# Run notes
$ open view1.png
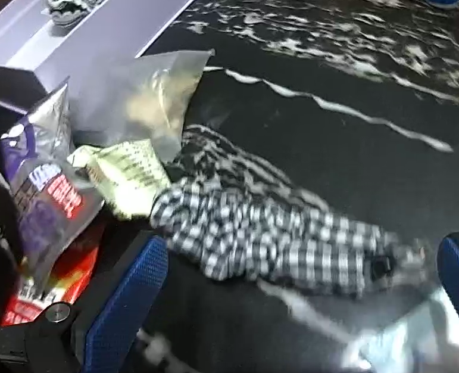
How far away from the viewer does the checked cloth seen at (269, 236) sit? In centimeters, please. 13.8
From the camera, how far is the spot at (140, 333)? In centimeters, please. 15.6
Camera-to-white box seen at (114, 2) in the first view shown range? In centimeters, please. 23.6
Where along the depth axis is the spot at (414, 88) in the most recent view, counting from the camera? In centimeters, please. 18.1
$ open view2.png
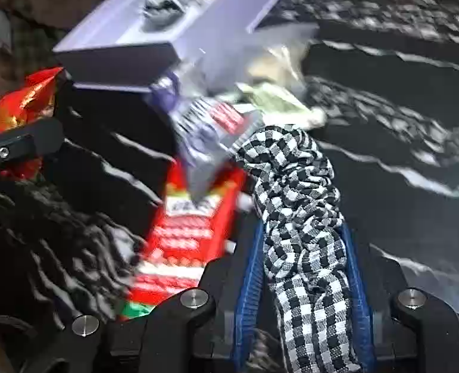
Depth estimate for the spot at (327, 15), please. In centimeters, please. 31.1
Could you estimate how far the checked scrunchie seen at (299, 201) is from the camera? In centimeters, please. 11.4
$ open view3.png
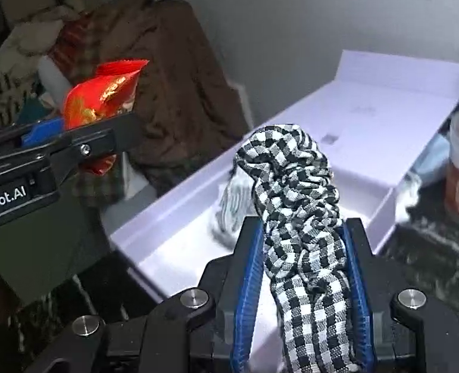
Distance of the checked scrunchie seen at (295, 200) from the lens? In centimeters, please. 11.5
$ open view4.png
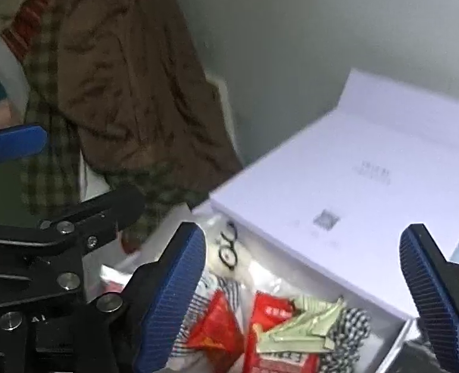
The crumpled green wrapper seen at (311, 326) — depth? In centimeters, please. 25.9
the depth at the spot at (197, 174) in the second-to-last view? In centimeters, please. 45.8
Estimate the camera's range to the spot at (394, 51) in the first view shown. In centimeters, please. 20.1
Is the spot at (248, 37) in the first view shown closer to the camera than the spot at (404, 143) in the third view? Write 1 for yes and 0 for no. 1
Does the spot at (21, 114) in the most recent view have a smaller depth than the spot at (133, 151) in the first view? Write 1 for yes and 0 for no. 0
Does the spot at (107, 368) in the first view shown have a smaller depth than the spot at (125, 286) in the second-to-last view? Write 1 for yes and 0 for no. 1
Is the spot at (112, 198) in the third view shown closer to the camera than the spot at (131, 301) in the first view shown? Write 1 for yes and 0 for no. 0
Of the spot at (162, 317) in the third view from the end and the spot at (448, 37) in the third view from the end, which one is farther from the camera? spot at (448, 37) in the third view from the end
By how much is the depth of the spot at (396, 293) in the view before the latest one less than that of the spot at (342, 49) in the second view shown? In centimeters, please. 19.3
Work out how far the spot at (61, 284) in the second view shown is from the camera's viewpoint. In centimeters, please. 25.0
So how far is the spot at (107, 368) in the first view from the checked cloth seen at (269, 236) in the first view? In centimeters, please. 7.9
